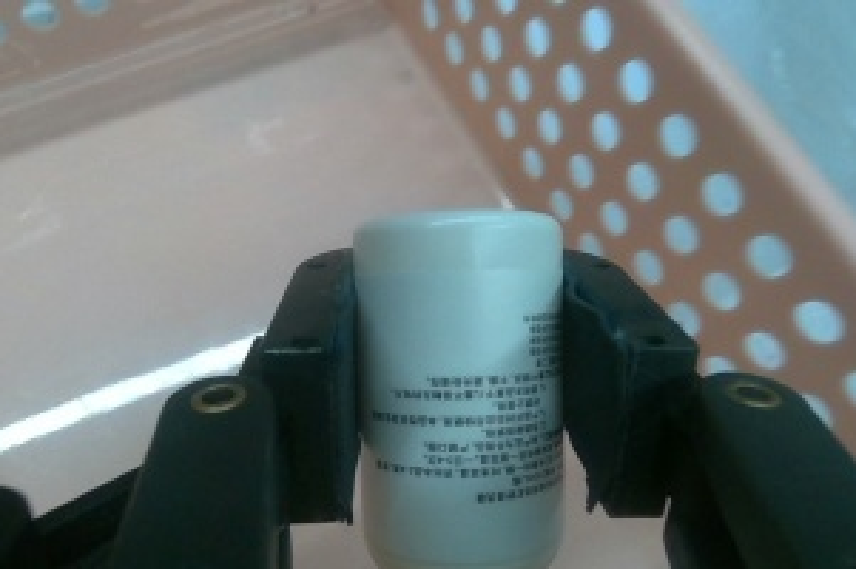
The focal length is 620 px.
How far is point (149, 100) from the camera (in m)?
0.194
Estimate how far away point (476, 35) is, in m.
0.173
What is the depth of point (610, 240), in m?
0.159
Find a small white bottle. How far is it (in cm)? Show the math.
Location: (456, 268)
Edge pixels: (368, 446), (561, 446)
Apparent span = 561 - 368 = 193 px
True span ≈ 2.6 cm
Distance = focal length * true span / apparent span = 620 * 2.6 / 193 = 8.4 cm
